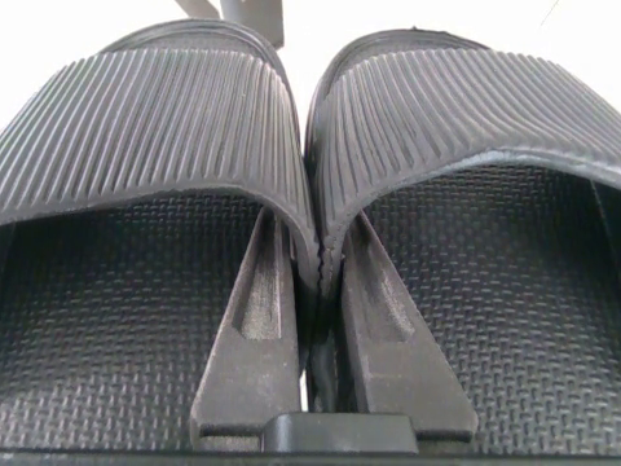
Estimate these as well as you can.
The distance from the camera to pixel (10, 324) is 9.5 centimeters.
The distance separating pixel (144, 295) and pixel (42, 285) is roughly 2.5 centimeters.
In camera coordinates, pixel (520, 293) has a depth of 11.2 centimeters.
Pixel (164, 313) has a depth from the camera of 10.2 centimeters.
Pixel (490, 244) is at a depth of 11.9 centimeters.
